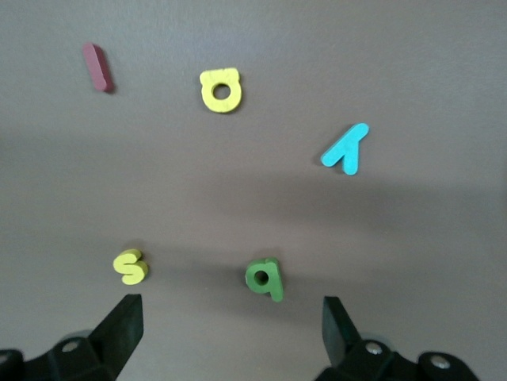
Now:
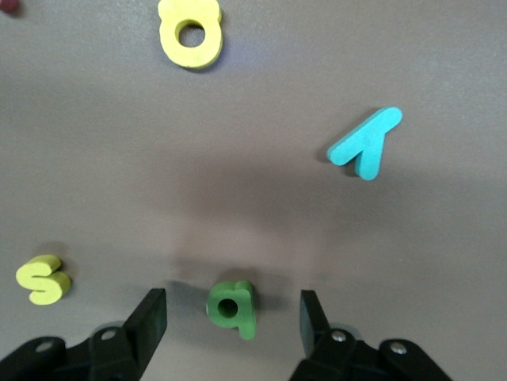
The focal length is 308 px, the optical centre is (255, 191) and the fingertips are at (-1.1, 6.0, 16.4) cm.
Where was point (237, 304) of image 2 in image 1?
[268, 274]
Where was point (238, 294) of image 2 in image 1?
[267, 266]
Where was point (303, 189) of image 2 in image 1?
[306, 186]
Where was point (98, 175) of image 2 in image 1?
[164, 189]
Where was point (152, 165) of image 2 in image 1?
[200, 179]
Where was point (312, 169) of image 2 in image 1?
[311, 171]
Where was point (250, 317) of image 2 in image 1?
[278, 283]
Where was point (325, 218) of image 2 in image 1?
[325, 206]
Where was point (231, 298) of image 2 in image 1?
[263, 269]
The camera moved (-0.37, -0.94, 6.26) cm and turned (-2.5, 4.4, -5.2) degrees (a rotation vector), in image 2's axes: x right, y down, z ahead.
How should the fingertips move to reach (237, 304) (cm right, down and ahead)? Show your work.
Match in image 1: (268, 274)
Lens distortion: small
With the camera's turn undone = (268, 274) rotated by (2.5, -4.4, 5.2) degrees = (237, 260)
Disparity in y = 260 - 304 = -44 px
Pixels from centre = 260 - 191 = 69 px
Depth = (focal length × move down - pixels from centre × move ahead) / disparity = (308 × (-0.94) - 69 × 6.26) / (-44) = (-289.52 - 431.94) / (-44) = -721.46 / (-44) = 16.4 cm
Right of the camera = (x - centre x) × depth / focal length = (237 - 255) × 16.4 / 308 = -1.0 cm
Down from the camera = (y - centre y) × depth / focal length = (304 - 191) × 16.4 / 308 = 6.0 cm
Offset = (right, down, depth) - fingertips = (-1.0, 6.0, 16.4) - (-1.1, 6.0, 16.4) = (0.1, 0.0, 0.0) cm
Between the fingers? yes
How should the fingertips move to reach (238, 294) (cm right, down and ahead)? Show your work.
Match in image 1: (267, 266)
Lens distortion: small
With the camera's turn undone = (267, 266) rotated by (2.5, -4.4, 5.2) degrees = (237, 252)
Disparity in y = 252 - 294 = -42 px
Pixels from centre = 252 - 191 = 61 px
Depth = (focal length × move down - pixels from centre × move ahead) / disparity = (308 × (-0.94) - 61 × 6.26) / (-42) = (-289.52 - 381.86) / (-42) = -671.38 / (-42) = 16.0 cm
Right of the camera = (x - centre x) × depth / focal length = (238 - 255) × 16.0 / 308 = -0.9 cm
Down from the camera = (y - centre y) × depth / focal length = (294 - 191) × 16.0 / 308 = 5.4 cm
Offset = (right, down, depth) - fingertips = (-0.9, 5.4, 16.0) - (-1.1, 6.0, 16.4) = (0.2, -0.6, -0.4) cm
Between the fingers? yes
